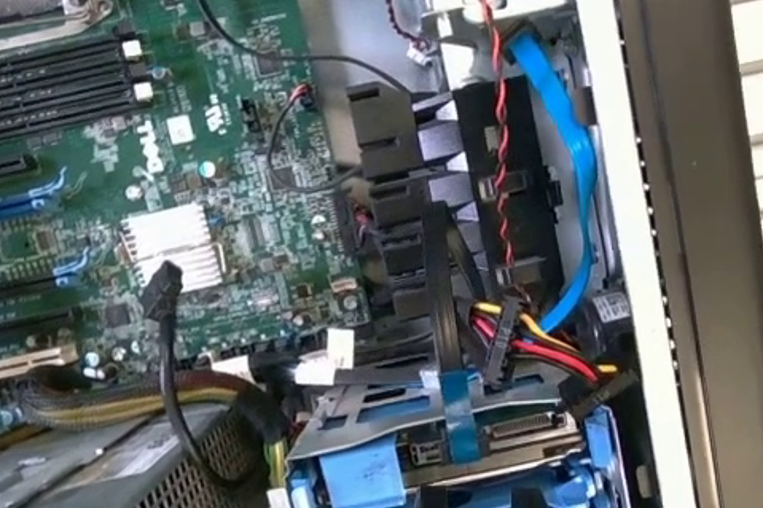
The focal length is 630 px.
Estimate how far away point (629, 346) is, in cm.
20.5
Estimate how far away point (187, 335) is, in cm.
35.0
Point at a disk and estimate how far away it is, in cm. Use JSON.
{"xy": [376, 478], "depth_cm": 21.8}
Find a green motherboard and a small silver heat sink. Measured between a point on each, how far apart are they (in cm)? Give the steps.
Green motherboard: at (161, 152), depth ≈ 33.4 cm
Small silver heat sink: at (174, 244), depth ≈ 33.4 cm
Difference in the image plane ≈ 5.0 cm
Depth difference = 33.4 − 33.4 = 0.0 cm
Straight-line distance = √(difference in the image plane² + depth difference²) = √(5.0² + 0.0²) = 5.0 cm
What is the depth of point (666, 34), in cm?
18.3
